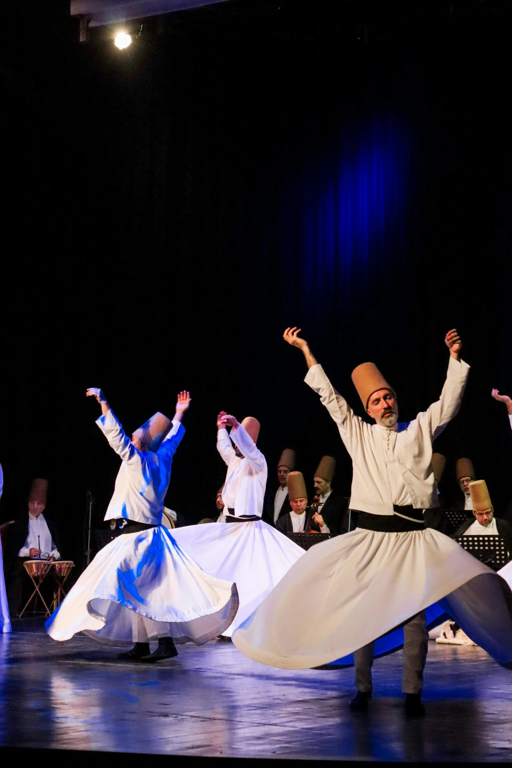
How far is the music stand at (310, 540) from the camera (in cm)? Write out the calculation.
Edge pixels: (286, 533), (334, 535)
True size ≈ 42.0 cm
Size in pixels = sqrt((334 - 286)^2 + (535 - 533)^2) = 48 px
Focal length ≈ 890 px
Depth = focal length * true size / size in pixels = 890 * 42.0 / 48 = 778.8 cm
